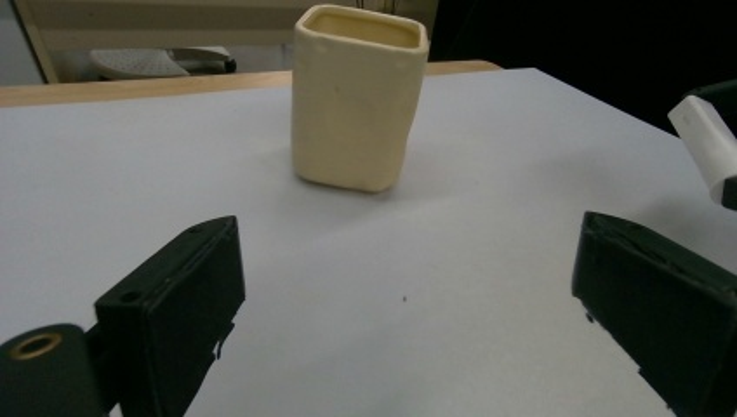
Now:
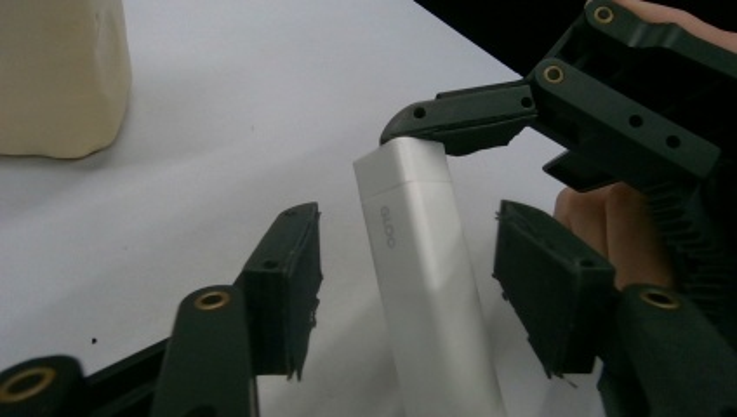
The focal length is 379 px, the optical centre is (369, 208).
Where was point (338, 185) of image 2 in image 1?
[549, 227]
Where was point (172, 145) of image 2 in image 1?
[426, 190]
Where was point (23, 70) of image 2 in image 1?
[379, 134]
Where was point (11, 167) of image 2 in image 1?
[342, 195]
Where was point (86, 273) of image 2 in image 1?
[392, 259]
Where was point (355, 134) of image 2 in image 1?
[556, 193]
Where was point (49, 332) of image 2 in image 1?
[379, 289]
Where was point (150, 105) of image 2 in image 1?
[407, 165]
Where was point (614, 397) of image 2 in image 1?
on the gripper
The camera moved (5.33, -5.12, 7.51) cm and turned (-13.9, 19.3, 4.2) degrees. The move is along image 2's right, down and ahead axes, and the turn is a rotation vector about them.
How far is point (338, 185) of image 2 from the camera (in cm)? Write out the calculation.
In image 1: (549, 227)
Lens distortion: small
Corrected for the turn = (549, 227) rotated by (13.9, -19.3, -4.2) degrees = (409, 128)
Parallax in x = 409 - 338 = 71 px
Pixels from centre = 409 - 369 = 40 px
Depth = (focal length × move right - pixels from centre × move ahead) / parallax = (379 × 5.33 - 40 × 7.51) / 71 = (2020.07 - 300.4) / 71 = 1719.67 / 71 = 24.2 cm
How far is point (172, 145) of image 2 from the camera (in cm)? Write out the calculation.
In image 1: (426, 190)
Lens distortion: small
Corrected for the turn = (426, 190) rotated by (13.9, -19.3, -4.2) degrees = (291, 94)
Parallax in x = 291 - 172 = 119 px
Pixels from centre = 291 - 369 = -78 px
Depth = (focal length × move right - pixels from centre × move ahead) / parallax = (379 × 5.33 - (-78) × 7.51) / 119 = (2020.07 - (-585.78)) / 119 = 2605.85 / 119 = 21.9 cm
